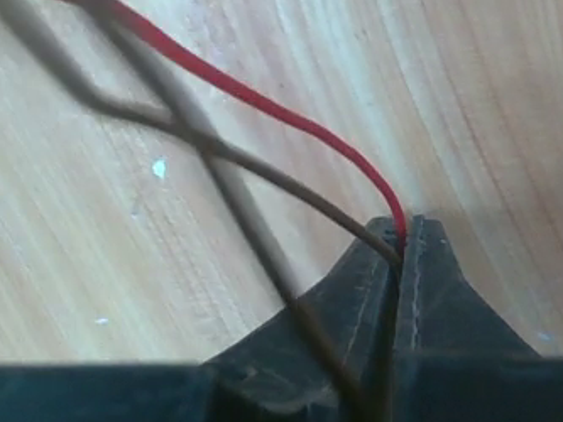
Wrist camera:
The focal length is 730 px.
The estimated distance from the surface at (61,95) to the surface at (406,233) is 7.9 cm.
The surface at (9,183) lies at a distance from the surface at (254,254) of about 5.5 cm.
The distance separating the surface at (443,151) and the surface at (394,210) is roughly 1.6 cm.
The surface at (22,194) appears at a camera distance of 16.9 cm.
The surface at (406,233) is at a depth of 13.5 cm.
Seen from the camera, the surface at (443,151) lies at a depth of 14.6 cm.
